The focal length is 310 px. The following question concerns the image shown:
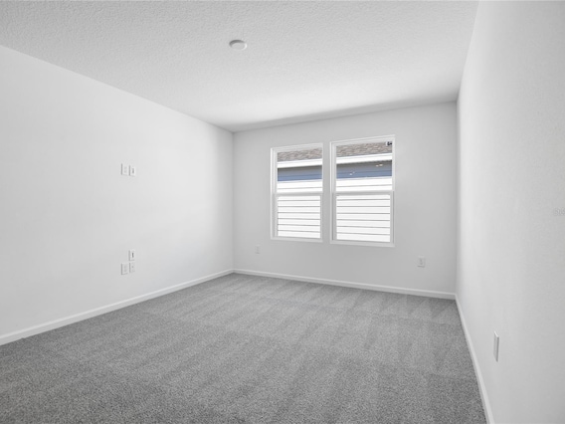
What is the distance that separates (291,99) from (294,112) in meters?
0.55

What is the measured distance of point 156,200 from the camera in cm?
382

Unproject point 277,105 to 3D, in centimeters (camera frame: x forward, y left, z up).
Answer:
(387, 7, 134)

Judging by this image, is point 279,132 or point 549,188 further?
point 279,132

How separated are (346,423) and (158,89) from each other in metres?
3.43

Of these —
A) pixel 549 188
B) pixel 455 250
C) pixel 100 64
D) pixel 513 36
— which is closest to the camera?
pixel 549 188

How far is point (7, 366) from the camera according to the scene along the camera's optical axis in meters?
2.07

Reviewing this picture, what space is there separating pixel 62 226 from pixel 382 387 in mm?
2978

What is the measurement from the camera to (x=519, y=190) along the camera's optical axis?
1.21m

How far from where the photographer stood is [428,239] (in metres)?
3.95

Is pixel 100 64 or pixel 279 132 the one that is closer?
pixel 100 64

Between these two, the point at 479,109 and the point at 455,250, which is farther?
the point at 455,250

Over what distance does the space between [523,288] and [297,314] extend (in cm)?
236

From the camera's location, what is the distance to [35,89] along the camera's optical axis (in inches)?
102

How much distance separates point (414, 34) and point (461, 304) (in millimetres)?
2539

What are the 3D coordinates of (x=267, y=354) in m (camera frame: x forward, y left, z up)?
(2.33, 0.12, -1.08)

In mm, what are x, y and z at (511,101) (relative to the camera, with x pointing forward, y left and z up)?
(1313, -945, 459)

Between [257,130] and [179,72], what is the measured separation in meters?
2.19

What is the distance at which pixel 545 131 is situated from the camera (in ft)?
3.19

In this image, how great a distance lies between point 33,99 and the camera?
8.48 feet

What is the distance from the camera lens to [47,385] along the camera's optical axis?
187 centimetres

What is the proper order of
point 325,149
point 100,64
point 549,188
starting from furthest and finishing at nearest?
point 325,149
point 100,64
point 549,188

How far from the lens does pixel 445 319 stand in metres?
3.09
